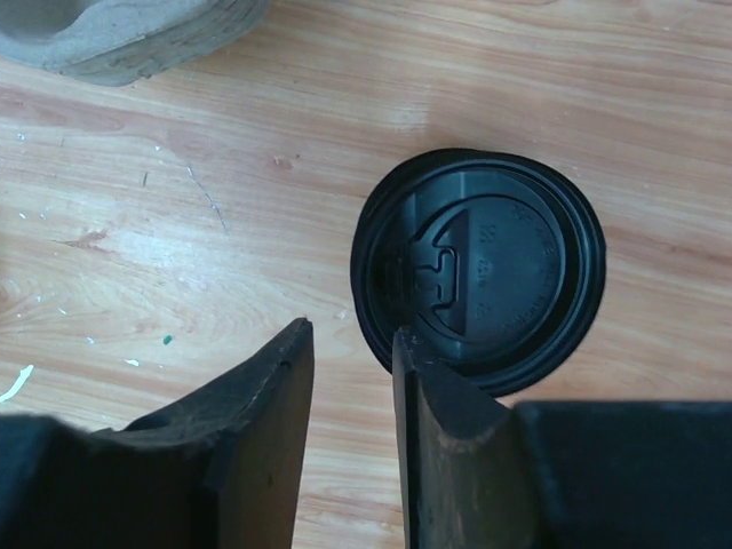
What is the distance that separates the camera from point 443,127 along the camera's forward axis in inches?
9.53

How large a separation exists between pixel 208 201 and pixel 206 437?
0.686 ft

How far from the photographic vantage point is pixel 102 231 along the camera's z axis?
0.848 feet

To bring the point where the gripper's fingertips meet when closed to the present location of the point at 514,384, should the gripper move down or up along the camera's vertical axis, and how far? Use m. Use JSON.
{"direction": "down", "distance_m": 0.025}

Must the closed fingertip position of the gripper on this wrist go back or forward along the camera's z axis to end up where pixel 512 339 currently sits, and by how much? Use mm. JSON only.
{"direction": "forward", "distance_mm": 40}

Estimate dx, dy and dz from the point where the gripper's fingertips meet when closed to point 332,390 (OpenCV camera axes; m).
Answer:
(-0.015, 0.049, 0.130)

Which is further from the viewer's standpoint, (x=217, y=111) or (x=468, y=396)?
(x=217, y=111)

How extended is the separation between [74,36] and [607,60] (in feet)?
0.74

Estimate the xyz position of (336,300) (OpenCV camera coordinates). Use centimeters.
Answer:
(-1.6, 1.4, 26.5)

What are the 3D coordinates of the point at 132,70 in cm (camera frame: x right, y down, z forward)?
(-8.7, -7.6, 18.1)

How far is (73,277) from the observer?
0.27 m

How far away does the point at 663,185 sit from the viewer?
0.811 ft

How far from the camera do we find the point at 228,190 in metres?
0.25

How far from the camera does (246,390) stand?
9.1 centimetres

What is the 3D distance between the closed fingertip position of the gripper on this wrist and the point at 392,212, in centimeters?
5.2

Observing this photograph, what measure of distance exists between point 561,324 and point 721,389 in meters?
0.16

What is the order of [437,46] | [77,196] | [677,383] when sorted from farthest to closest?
[677,383]
[77,196]
[437,46]

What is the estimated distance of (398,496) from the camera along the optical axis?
0.972 feet

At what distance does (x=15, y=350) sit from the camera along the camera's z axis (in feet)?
0.91

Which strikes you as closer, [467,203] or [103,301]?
[467,203]

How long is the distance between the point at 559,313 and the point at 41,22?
21.0 cm

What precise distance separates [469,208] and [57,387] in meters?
0.26

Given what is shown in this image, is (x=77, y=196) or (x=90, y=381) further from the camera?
(x=90, y=381)

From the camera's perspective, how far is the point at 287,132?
244 millimetres

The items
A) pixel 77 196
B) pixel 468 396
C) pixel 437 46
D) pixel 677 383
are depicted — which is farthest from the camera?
pixel 677 383

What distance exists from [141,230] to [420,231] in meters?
0.16

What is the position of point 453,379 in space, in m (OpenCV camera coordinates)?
(0.018, 0.021, 0.098)
